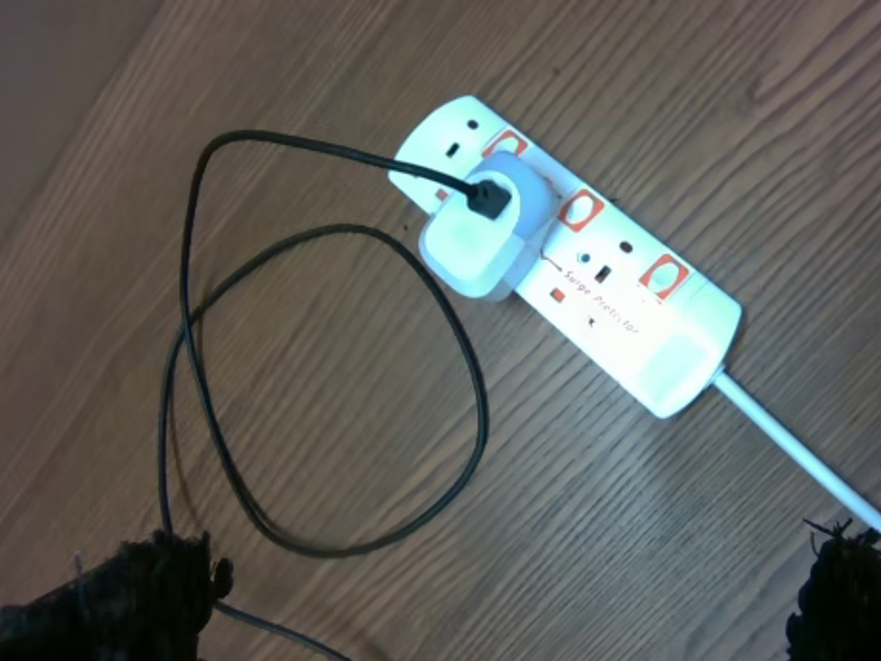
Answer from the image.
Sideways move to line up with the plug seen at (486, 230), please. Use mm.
14 mm left.

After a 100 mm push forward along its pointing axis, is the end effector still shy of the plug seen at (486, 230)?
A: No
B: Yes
B: Yes

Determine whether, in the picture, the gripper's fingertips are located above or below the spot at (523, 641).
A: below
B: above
B: above

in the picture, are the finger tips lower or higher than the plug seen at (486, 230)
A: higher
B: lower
B: lower

